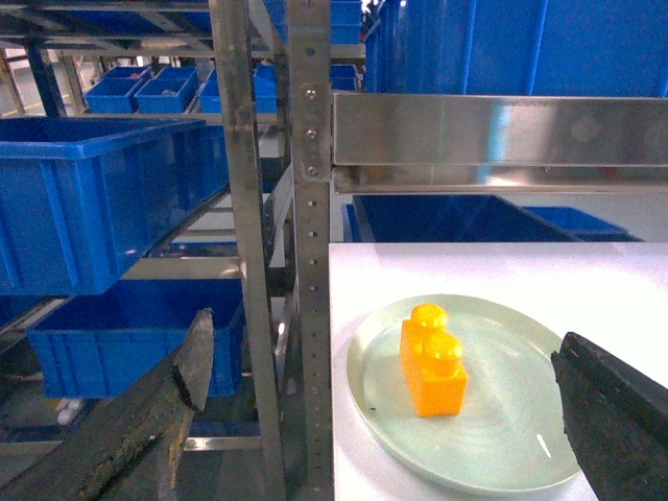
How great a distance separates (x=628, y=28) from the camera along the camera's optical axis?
1.289 ft

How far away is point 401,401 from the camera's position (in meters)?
0.303

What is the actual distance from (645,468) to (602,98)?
0.438 metres

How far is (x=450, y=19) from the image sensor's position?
15.14 inches

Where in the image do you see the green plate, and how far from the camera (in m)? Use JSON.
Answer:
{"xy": [511, 419], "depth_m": 0.292}

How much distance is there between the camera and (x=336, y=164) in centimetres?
43.1

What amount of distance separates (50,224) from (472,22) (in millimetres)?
465

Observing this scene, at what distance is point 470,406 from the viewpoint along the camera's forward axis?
0.988ft

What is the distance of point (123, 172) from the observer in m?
0.511

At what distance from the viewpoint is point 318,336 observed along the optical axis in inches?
27.94

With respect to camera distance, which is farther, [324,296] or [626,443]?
[324,296]

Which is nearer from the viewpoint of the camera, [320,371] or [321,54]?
[321,54]

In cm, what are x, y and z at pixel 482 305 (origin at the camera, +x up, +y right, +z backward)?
(-4.0, 12.7, -38.0)

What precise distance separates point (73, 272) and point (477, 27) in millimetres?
490

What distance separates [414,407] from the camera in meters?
0.299

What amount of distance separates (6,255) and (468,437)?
0.490 m

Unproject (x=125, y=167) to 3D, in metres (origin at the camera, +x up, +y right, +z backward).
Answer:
(0.116, -0.267, -0.517)

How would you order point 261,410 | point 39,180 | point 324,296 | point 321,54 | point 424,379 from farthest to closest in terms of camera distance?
1. point 261,410
2. point 324,296
3. point 321,54
4. point 39,180
5. point 424,379
